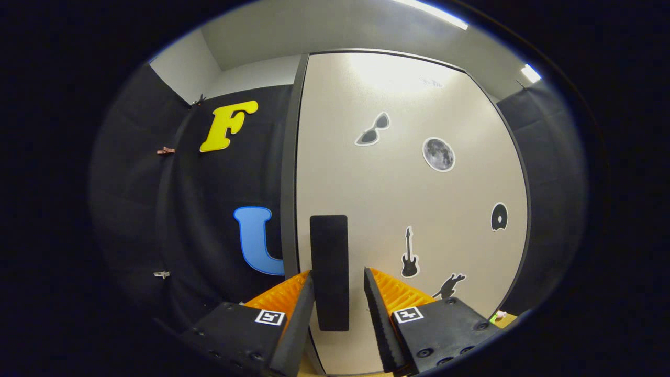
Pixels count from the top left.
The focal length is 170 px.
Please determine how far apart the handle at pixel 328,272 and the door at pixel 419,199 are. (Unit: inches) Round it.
5
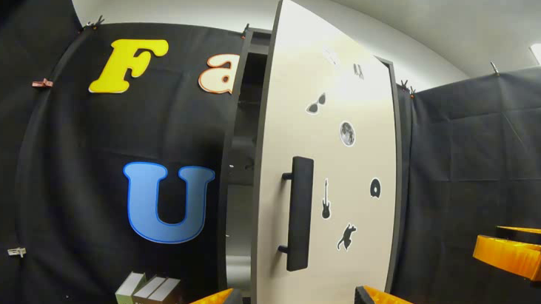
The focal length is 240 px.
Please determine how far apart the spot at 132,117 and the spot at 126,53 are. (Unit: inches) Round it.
13
